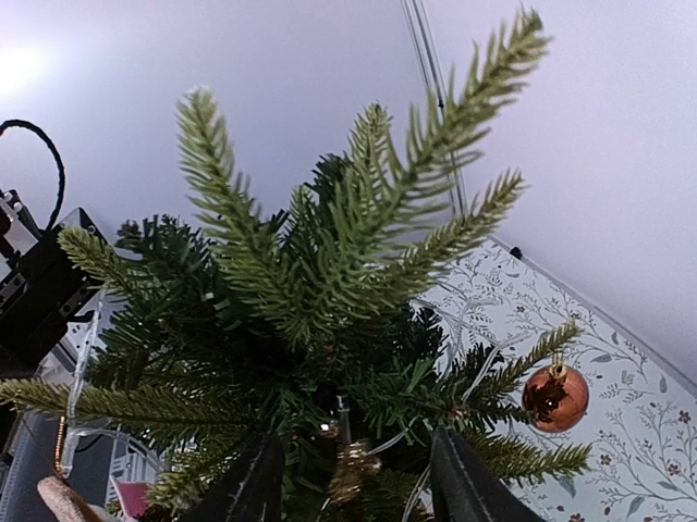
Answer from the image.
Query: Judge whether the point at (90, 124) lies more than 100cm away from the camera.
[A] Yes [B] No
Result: B
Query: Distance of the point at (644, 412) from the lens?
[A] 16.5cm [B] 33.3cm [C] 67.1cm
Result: B
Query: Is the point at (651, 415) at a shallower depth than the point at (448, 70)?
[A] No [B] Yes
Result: B
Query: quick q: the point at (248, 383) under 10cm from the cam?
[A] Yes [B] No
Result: B
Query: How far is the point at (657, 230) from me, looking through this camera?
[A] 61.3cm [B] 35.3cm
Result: B
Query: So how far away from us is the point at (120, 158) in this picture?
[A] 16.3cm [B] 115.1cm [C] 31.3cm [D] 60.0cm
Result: D
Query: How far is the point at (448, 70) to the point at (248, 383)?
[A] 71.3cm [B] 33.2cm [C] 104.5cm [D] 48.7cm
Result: A
